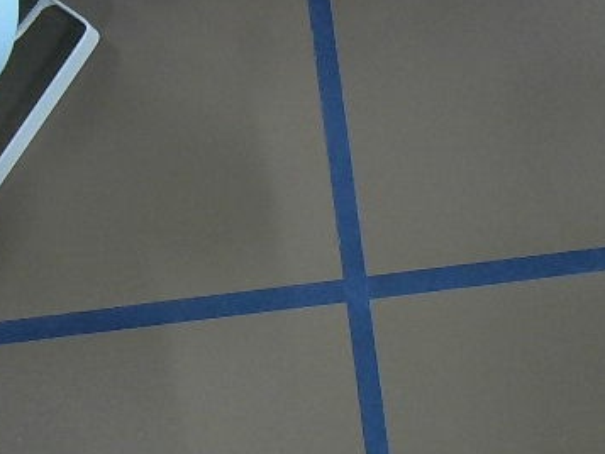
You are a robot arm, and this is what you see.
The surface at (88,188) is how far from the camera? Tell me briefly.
The estimated depth of the surface at (88,188) from the camera is 13.5 inches.

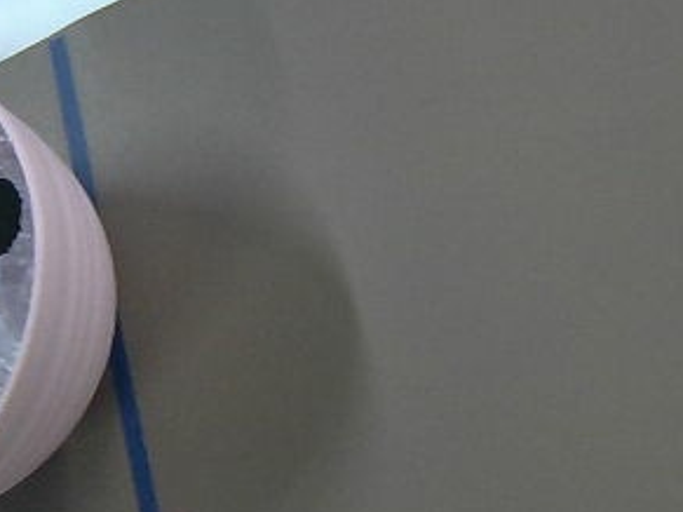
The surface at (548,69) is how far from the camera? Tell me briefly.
The estimated depth of the surface at (548,69) from the camera is 17.6 inches.

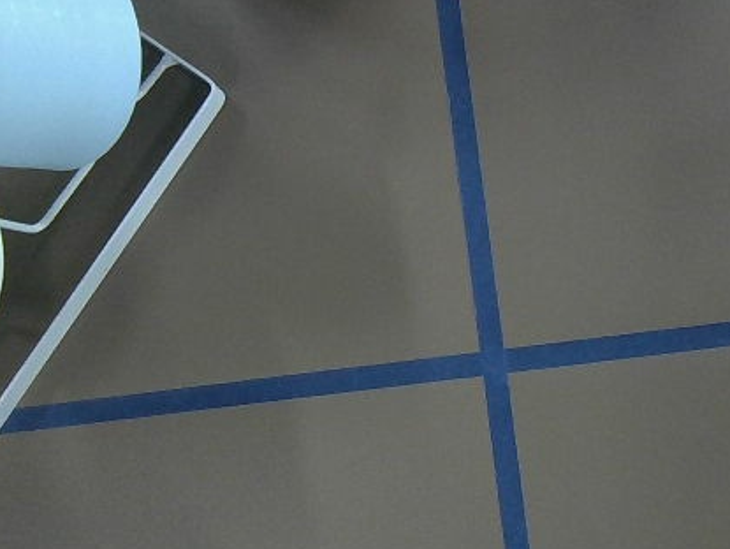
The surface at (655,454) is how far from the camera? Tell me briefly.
The estimated depth of the surface at (655,454) from the camera is 12.5 inches.

